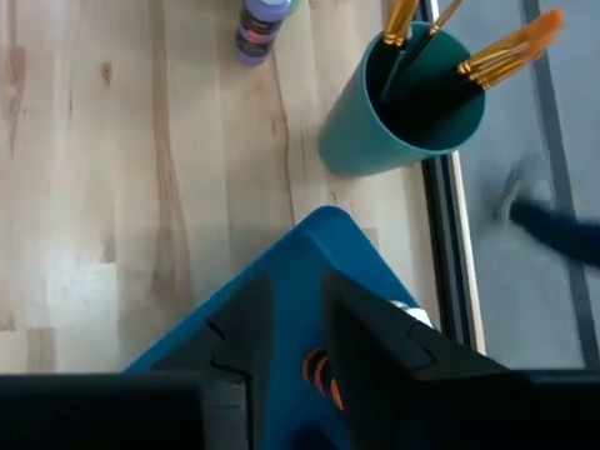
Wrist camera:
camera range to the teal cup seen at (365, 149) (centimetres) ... 27.5
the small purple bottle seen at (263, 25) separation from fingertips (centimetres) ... 25.5
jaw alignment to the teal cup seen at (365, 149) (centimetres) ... right 5.5; up 0.6
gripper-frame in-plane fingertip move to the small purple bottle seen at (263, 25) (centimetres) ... left 1.5; up 8.7
